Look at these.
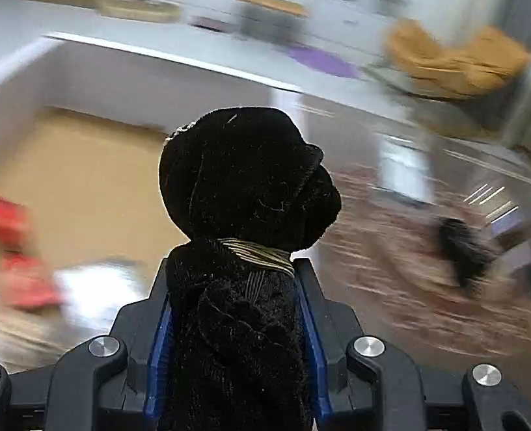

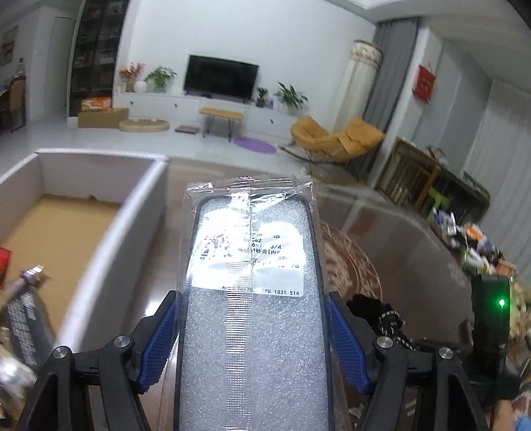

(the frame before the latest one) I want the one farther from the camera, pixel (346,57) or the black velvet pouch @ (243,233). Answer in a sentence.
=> Pixel (346,57) is the farther one.
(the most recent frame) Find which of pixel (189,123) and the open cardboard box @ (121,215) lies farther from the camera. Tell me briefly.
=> Looks like pixel (189,123).
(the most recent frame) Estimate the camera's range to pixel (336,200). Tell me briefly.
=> Approximately 63.7 centimeters.
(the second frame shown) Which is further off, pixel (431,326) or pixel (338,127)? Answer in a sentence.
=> Pixel (338,127) lies farther out.
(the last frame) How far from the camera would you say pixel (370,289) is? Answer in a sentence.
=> It's roughly 36.9 centimeters from the lens.
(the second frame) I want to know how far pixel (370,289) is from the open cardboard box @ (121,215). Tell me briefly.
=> ~39.9 centimeters
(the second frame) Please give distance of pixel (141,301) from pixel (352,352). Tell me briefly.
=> Just about 25.2 centimeters.
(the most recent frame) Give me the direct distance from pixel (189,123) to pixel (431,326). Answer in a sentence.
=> It comes to 278.0 centimeters.
